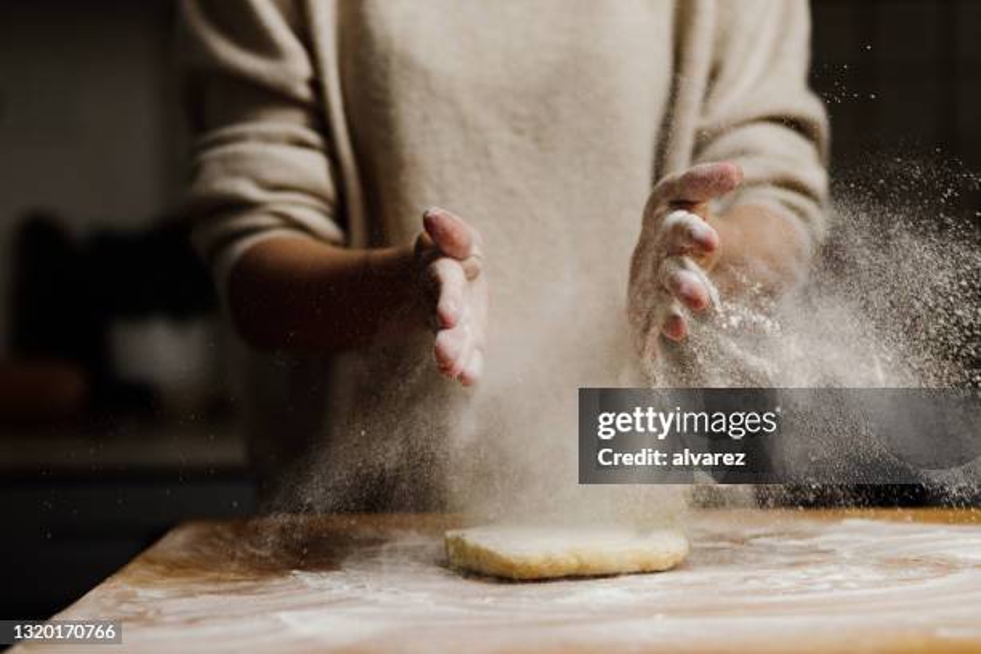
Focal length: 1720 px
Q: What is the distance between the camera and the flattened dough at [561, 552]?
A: 102.2 centimeters.
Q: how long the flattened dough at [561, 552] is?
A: 14.5 centimeters.
